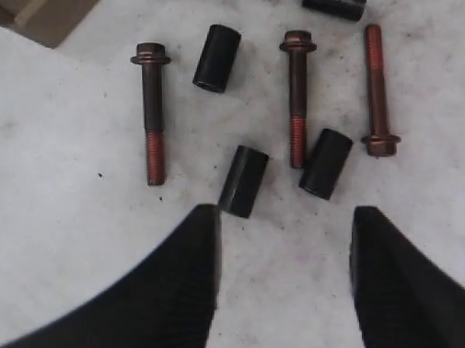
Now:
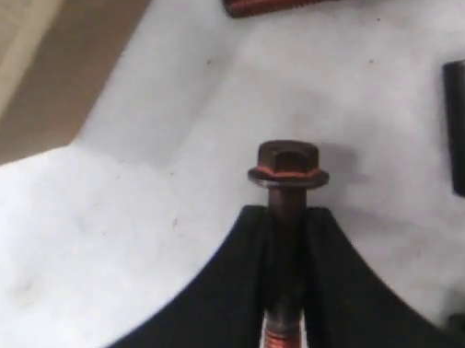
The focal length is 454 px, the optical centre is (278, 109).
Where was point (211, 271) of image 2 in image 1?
on the gripper
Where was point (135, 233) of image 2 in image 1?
[82, 98]
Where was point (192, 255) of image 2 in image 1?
[113, 113]
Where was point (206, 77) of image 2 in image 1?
[136, 22]
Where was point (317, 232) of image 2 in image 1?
on the gripper
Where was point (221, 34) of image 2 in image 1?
[147, 2]
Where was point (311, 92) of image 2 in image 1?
[189, 35]
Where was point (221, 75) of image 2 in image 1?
[144, 22]
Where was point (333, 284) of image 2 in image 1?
on the gripper
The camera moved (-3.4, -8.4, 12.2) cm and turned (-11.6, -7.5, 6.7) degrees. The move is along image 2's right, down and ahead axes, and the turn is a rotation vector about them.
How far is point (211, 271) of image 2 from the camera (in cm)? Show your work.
Same point in image 1: it moves with the camera, so can't triangulate
Depth by eye ≈ 8.3 cm
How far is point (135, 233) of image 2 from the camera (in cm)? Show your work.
Same point in image 1: (82, 98)
Lens distortion: small
Corrected for the turn = (82, 98) rotated by (11.6, 7.5, -6.7) degrees = (141, 26)
Shift in y = 26 - 233 = -207 px
Pixels from centre = 26 - 109 = -83 px
Depth = (focal length · move down - pixels from centre · move ahead) / shift = (454 · (-8.4) - (-83) · 12.2) / (-207) = (-3813.6 - (-1012.6)) / (-207) = -2801 / (-207) = 13.5 cm
